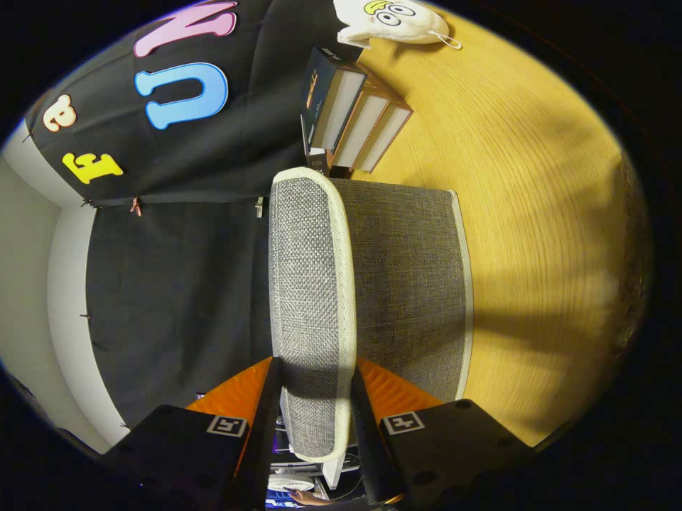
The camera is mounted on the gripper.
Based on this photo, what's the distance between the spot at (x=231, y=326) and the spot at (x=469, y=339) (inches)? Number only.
40.6
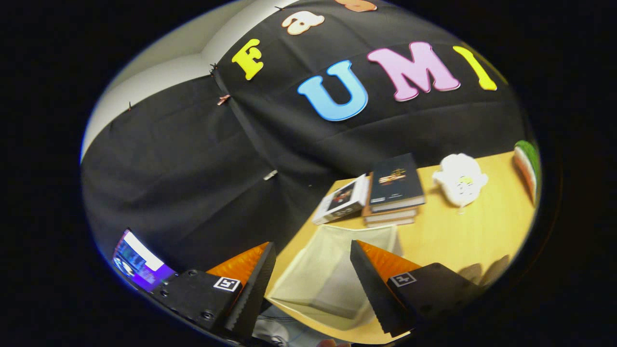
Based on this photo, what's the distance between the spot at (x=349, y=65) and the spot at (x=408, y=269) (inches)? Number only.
32.7
